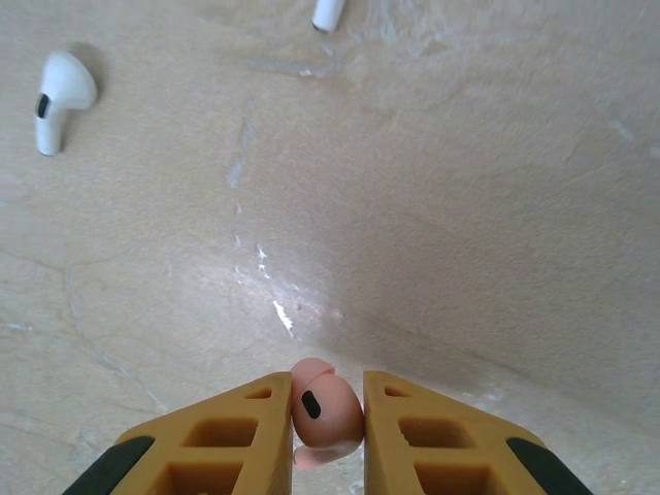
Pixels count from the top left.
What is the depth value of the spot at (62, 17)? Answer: Looks like 12.4 centimeters.
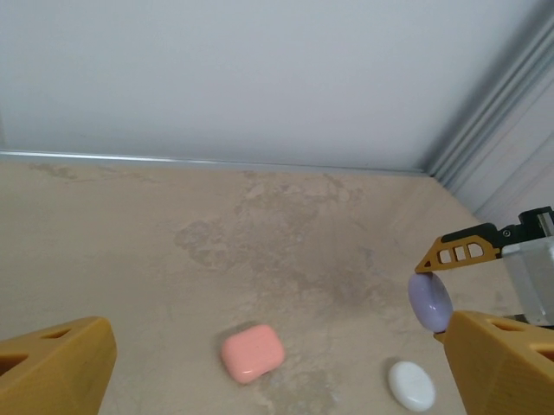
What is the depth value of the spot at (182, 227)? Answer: Looks like 43.2 centimeters.
